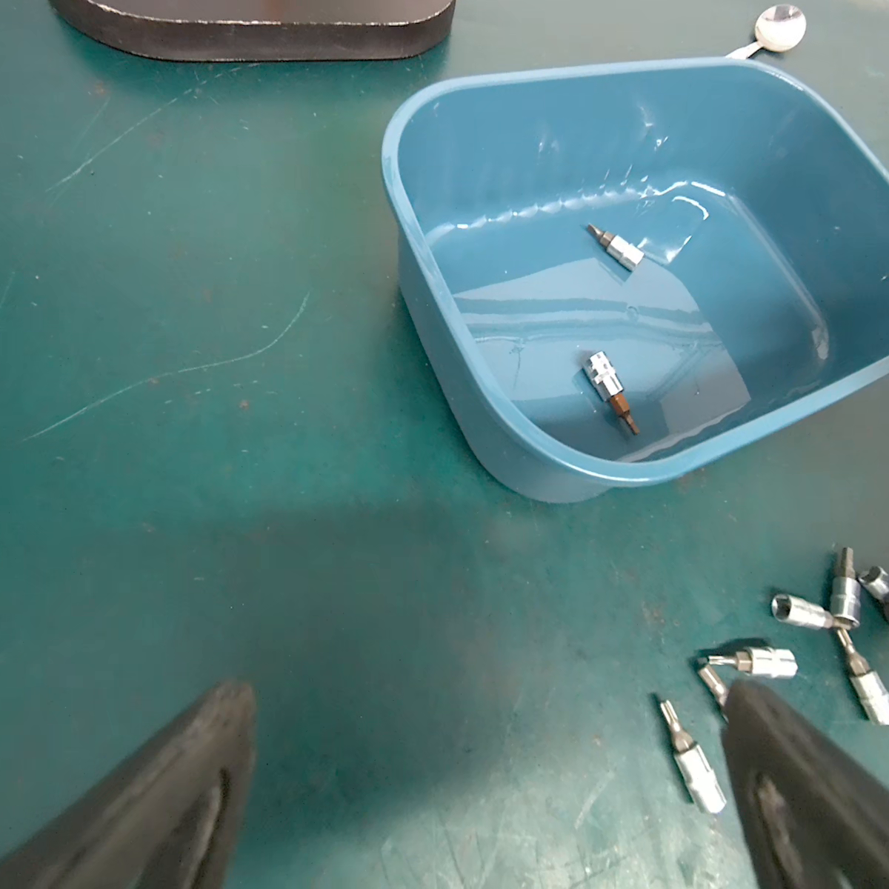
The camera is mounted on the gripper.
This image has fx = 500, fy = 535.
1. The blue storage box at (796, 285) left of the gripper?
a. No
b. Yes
a
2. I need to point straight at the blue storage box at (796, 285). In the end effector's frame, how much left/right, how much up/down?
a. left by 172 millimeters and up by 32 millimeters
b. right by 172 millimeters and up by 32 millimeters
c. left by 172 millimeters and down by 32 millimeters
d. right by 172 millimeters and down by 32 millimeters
b
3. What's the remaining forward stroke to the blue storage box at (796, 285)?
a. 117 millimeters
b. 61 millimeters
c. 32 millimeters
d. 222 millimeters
d
